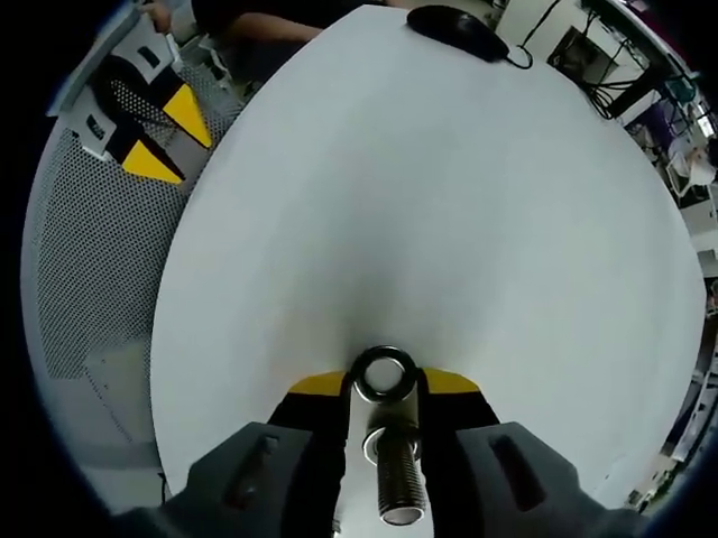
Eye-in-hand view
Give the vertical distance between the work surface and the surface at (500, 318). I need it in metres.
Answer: 0.000 m
